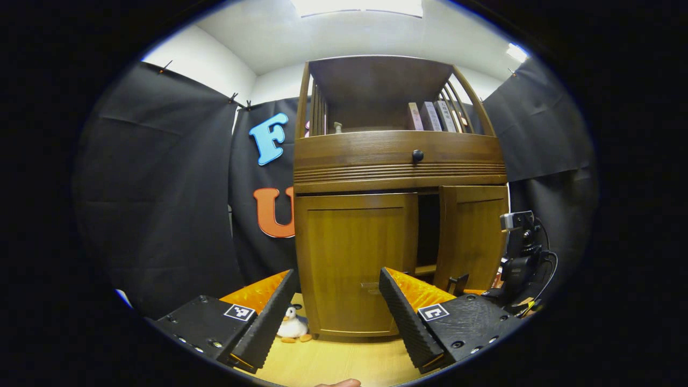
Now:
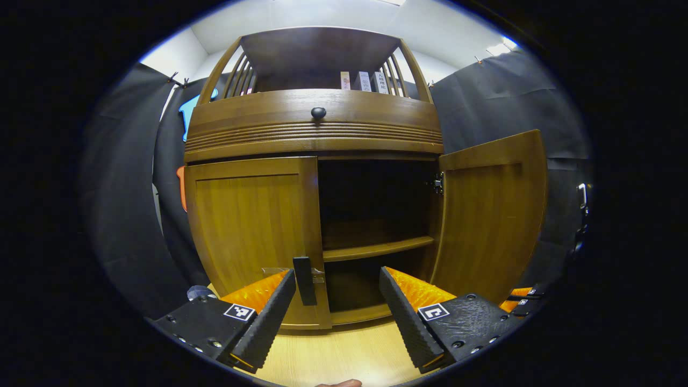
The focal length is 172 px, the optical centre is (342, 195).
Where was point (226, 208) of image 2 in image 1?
[338, 234]
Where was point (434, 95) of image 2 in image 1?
[486, 113]
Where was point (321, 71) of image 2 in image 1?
[388, 100]
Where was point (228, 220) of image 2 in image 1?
[338, 245]
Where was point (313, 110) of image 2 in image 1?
[413, 153]
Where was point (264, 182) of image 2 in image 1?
[375, 214]
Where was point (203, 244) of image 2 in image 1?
[306, 264]
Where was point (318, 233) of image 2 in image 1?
[415, 255]
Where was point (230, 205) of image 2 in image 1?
[342, 232]
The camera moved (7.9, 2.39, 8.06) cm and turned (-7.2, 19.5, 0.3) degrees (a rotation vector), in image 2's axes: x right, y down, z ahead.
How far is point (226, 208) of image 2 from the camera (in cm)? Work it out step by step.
Match in image 1: (338, 234)
Lens distortion: too large to triangulate
Depth by eye ~ 25.6 cm
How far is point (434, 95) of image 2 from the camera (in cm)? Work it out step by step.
Match in image 1: (486, 113)
Lens distortion: too large to triangulate
Depth by eye ~ 88.3 cm
